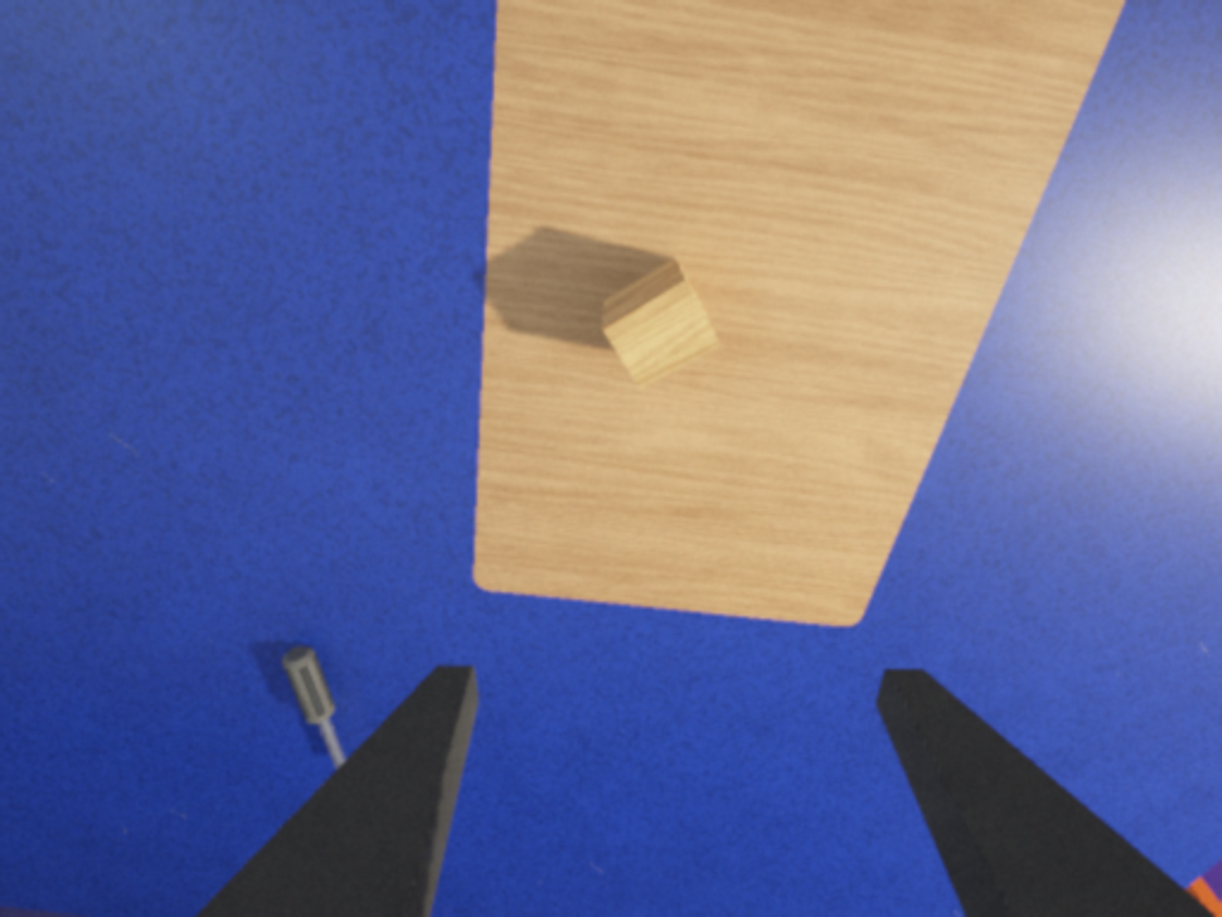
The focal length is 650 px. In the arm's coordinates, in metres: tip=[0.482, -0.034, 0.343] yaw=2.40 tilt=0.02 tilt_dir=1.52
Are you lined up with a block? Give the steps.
Block: pixel (657, 323)
Spot straight below the gripper: (628, 268)
Offset right in the image ≈ 0.013 m
Offset up in the image ≈ -0.014 m
Image right, in the arm's axes = (cos(yaw), sin(yaw)) = (cos(2.40), sin(2.40)) = (-0.737, 0.675)
Image up, in the arm's axes = (-sin(yaw), cos(yaw)) = (-0.675, -0.737)
Move = offset right × image right + offset up × image up = 0.013 × (-0.737, 0.675) + (-0.014) × (-0.675, -0.737) = (0.000, 0.019) m
Target = tip + move = (0.482, -0.034) + (0.000, 0.019) = (0.482, -0.015) m
Length of the move = √(0.000² + 0.019²) = 0.019 m
Lined up (within 0.02 m)? 0.019 < 0.02, so yes
